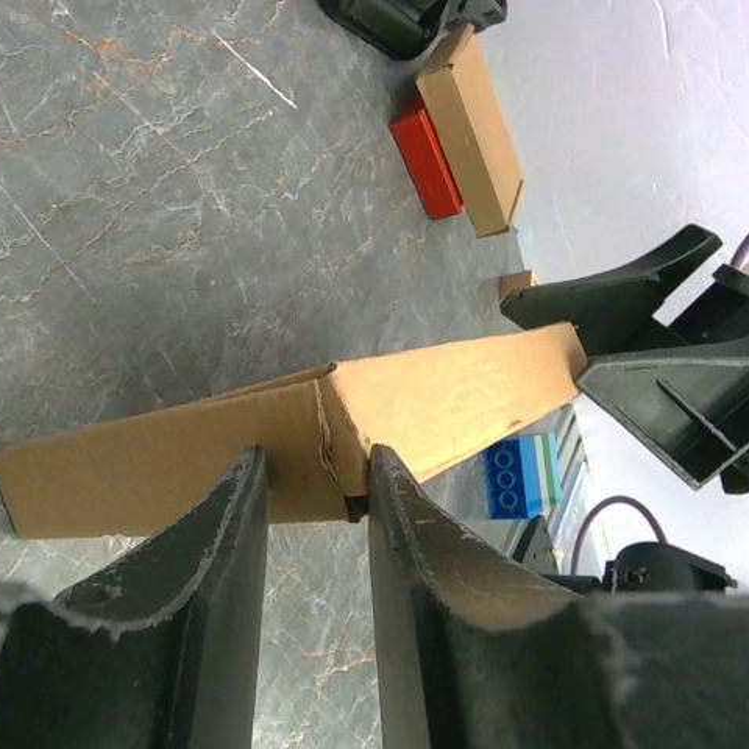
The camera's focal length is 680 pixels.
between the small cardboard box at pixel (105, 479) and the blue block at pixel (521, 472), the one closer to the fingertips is the small cardboard box.
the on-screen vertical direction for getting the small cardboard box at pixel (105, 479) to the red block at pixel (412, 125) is up
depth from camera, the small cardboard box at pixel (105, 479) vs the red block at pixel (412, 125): closer
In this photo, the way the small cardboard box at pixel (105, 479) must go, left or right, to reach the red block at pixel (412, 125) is right.
